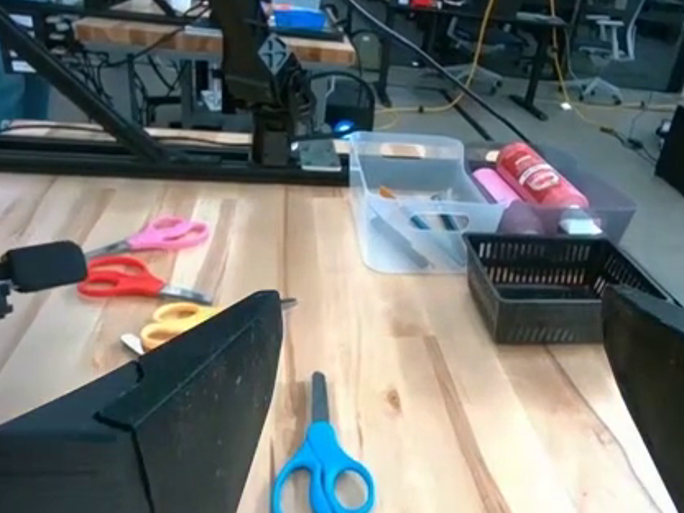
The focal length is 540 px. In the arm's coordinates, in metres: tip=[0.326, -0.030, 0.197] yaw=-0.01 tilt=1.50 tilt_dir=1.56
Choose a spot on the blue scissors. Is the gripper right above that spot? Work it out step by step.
Blue scissors: at (319, 457)
Where the gripper would land: below the image
Error right in the image ≈ -0.044 m
Error up in the image ≈ 0.137 m
Image right, in the arm's axes = (cos(yaw), sin(yaw)) = (cos(-0.01), sin(-0.01)) = (1.000, -0.010)
Image up, in the arm's axes = (-sin(yaw), cos(yaw)) = (0.010, 1.000)
Move = error right × image right + error up × image up = -0.044 × (1.000, -0.010) + 0.137 × (0.010, 1.000) = (-0.043, 0.137) m
Goal = tip + move = (0.326, -0.030) + (-0.043, 0.137) = (0.283, 0.107) m
Distance to move = √((-0.043)² + 0.137²) = 0.144 m
Lined up (within 0.02 m)? 0.144 ≥ 0.02, so no
